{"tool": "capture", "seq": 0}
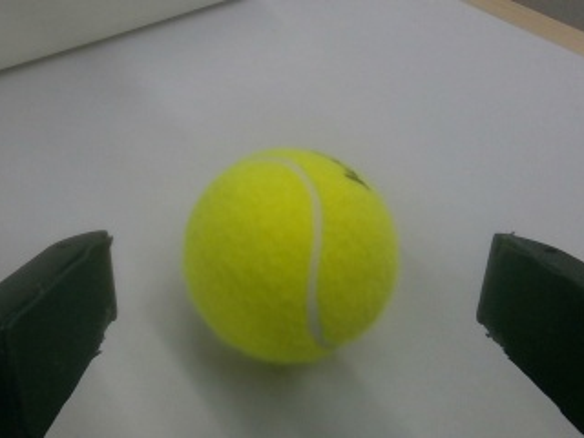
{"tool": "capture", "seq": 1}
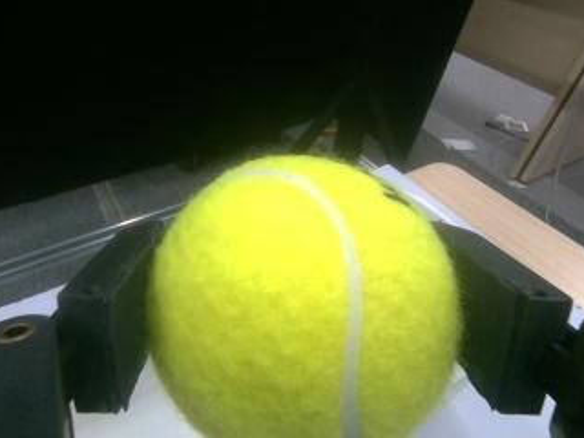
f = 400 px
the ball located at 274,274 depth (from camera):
0.066 m
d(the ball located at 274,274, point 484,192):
0.433 m
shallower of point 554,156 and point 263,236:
point 263,236
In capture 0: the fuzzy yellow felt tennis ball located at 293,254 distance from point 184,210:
0.092 m
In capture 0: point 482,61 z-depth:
0.286 m
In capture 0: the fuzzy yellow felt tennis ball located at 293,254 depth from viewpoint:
0.101 m
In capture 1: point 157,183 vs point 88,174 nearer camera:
point 88,174
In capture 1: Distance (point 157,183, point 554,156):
1.493 m
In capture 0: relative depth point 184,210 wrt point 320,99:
-0.060 m
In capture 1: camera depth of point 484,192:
0.443 m
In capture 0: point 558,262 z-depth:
0.080 m
